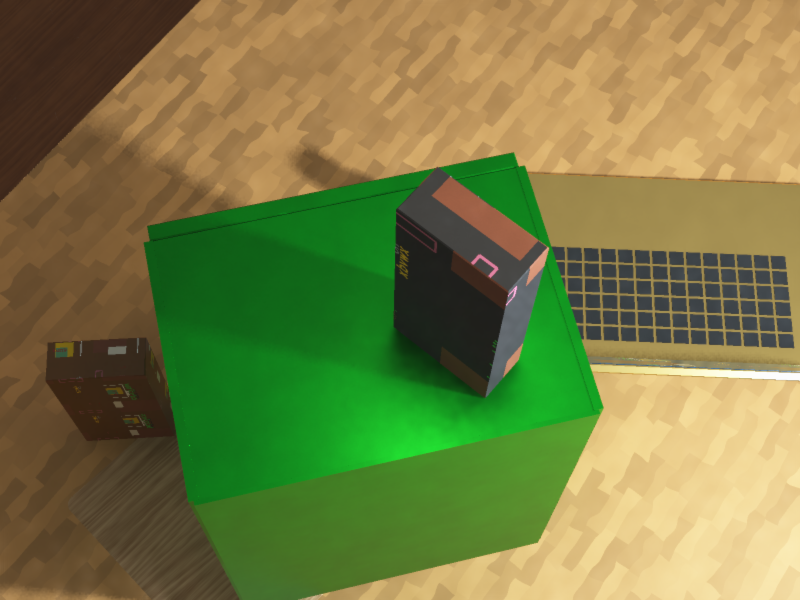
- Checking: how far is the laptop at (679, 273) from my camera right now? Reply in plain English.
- 4.5 ft from the camera.
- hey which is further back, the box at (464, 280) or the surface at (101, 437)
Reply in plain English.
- The surface at (101, 437) is further.
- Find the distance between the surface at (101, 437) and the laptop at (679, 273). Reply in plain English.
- My estimate is 2.1 ft.
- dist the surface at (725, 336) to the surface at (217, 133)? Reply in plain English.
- I'd say 2.1 ft.
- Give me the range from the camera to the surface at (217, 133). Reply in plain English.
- 4.8 ft, roughly.
